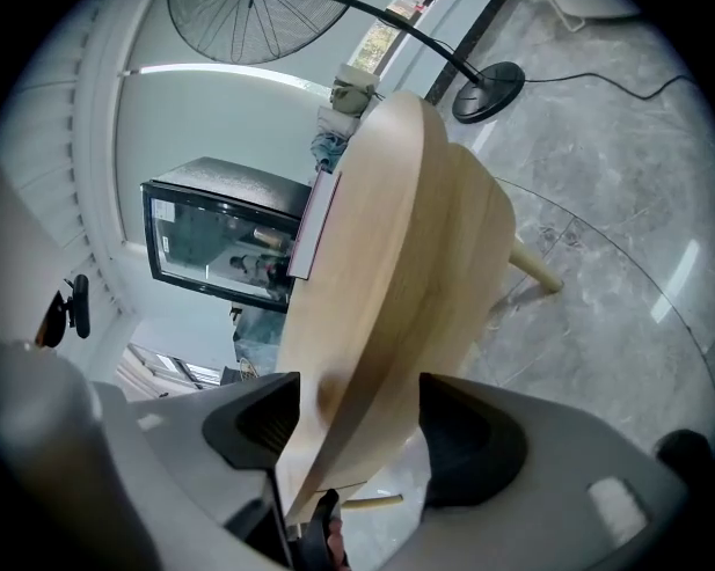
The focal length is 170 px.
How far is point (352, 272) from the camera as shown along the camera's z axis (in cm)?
8.5

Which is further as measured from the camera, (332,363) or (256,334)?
(256,334)

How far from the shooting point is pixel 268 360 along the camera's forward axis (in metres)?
1.467

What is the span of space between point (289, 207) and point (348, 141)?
79.6 cm

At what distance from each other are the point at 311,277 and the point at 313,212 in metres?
0.087

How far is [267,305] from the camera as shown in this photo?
0.641m

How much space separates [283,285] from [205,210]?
37.1cm

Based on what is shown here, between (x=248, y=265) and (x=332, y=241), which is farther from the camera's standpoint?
(x=248, y=265)

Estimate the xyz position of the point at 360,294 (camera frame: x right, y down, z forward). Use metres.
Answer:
(0.001, 0.004, 0.070)

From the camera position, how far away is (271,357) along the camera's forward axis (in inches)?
56.66

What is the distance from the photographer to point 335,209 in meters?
0.184

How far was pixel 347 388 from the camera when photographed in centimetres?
6.0

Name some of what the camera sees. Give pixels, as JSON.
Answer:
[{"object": "slanted leg", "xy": [532, 270]}]

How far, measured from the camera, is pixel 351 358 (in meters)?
0.063

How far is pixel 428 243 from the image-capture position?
5.6cm

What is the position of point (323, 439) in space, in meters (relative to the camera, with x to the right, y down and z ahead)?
(-0.017, 0.080, 0.071)

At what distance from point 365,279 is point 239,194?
2.017 feet

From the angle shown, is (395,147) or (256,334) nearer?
(395,147)
